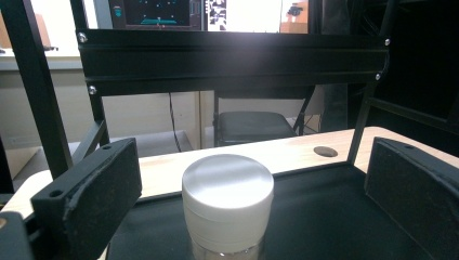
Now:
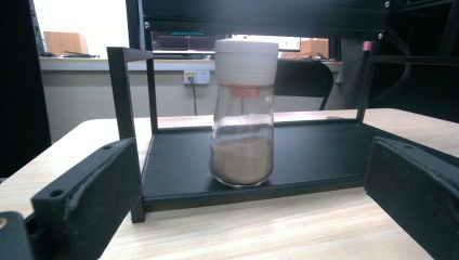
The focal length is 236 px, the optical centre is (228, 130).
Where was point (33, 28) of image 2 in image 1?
out of view
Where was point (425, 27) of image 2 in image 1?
[403, 22]
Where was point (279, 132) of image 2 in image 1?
hidden
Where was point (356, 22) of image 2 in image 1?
[353, 64]
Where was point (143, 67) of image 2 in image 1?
hidden
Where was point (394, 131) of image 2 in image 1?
hidden
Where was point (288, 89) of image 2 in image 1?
[268, 93]
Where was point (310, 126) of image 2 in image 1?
[299, 176]
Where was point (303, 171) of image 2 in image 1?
out of view
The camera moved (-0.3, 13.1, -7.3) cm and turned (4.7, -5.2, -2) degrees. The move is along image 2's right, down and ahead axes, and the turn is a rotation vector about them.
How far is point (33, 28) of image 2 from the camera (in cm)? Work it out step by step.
In image 1: out of view, so can't triangulate
Estimated depth ~ 109.0 cm
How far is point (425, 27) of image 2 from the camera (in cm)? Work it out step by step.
In image 1: (403, 22)
Lens distortion: small
Without the rotation = (403, 22) rotated by (-4.7, 5.2, 2) degrees = (435, 44)
Shift in y = 44 - 27 = 17 px
Pixels from centre = 44 - 130 = -86 px
Depth = (focal length * move down - pixels from centre * move ahead) / shift = (236 * 13.1 - (-86) * (-7.3)) / 17 = (3091.6 - 627.8) / 17 = 2463.8 / 17 = 144.9 cm
